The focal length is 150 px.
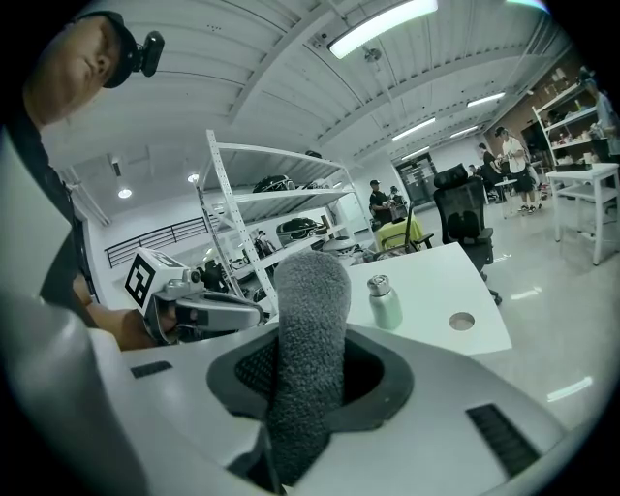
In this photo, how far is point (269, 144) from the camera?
2.335 meters

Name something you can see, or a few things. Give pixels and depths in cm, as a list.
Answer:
- folded grey cloth (308, 354): 6.1 cm

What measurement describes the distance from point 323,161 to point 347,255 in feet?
4.070

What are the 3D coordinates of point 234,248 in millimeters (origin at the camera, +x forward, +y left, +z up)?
(6577, 3743, 53)

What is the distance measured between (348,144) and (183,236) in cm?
721.5

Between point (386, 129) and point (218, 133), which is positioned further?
point (386, 129)

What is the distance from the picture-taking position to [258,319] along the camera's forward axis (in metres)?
0.161

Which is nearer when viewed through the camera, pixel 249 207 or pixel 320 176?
pixel 249 207

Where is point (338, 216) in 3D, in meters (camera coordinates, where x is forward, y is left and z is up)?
(2.573, -0.469, 0.596)

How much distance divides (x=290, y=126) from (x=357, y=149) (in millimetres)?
2813

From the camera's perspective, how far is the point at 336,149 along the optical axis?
356.6 centimetres

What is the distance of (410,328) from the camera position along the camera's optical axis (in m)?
0.294

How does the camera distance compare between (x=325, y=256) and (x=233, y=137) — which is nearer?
(x=325, y=256)

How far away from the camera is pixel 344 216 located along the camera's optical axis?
103.28 inches

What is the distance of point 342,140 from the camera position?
3.196 metres

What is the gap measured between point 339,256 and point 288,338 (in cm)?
174.0

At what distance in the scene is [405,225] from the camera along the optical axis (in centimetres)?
213.7

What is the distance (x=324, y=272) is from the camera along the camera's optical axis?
3.14 inches
